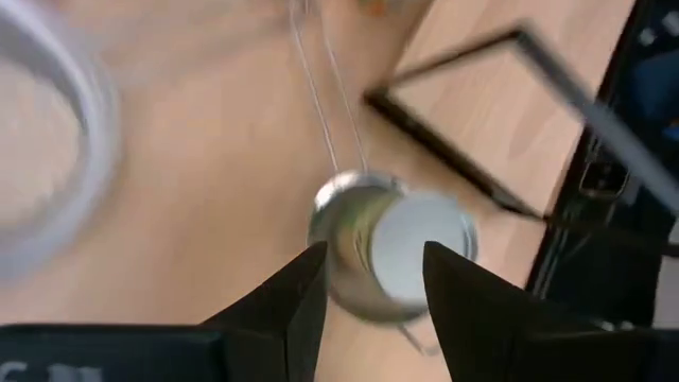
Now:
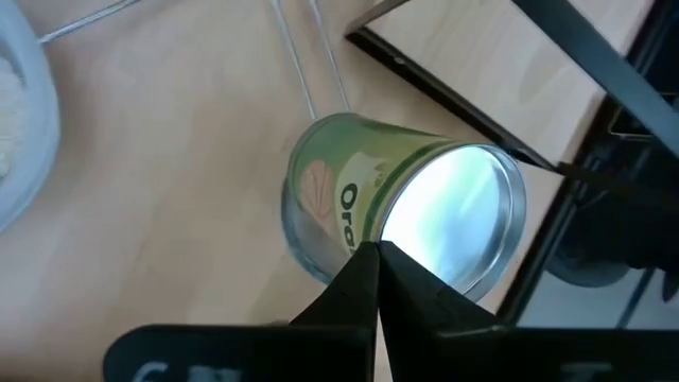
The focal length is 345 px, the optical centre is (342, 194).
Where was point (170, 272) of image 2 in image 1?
[187, 313]
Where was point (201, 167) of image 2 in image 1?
[227, 208]
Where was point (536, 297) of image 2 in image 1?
hidden
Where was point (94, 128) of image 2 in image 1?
[132, 168]
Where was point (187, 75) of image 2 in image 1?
[222, 124]
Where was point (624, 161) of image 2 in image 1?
[596, 213]
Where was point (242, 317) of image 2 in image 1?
hidden
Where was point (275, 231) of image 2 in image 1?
hidden
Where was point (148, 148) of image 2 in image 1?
[179, 188]
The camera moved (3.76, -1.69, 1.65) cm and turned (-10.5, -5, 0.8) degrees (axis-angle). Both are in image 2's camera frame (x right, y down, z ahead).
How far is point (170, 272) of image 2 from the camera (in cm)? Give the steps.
In image 1: (187, 313)
Lens distortion: small
Without the rotation = (187, 313) rotated by (10.5, 5, -0.8) degrees = (229, 245)
Parallax in x = 229 − 170 = 59 px
Pixels from centre = 229 − 342 = -113 px
Depth = (focal length × move right − pixels from centre × move ahead) ÷ parallax = (345 × 3.76 − (-113) × 1.65) ÷ 59 = (1297.2 − (-186.45)) ÷ 59 = 1483.65 ÷ 59 = 25.1 cm
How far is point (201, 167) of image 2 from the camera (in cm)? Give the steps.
In image 1: (227, 208)
Lens distortion: small
Without the rotation = (227, 208) rotated by (10.5, 5, -0.8) degrees = (259, 146)
Parallax in x = 259 − 201 = 58 px
Pixels from centre = 259 − 342 = -83 px
Depth = (focal length × move right − pixels from centre × move ahead) ÷ parallax = (345 × 3.76 − (-83) × 1.65) ÷ 58 = (1297.2 − (-136.95)) ÷ 58 = 1434.15 ÷ 58 = 24.7 cm
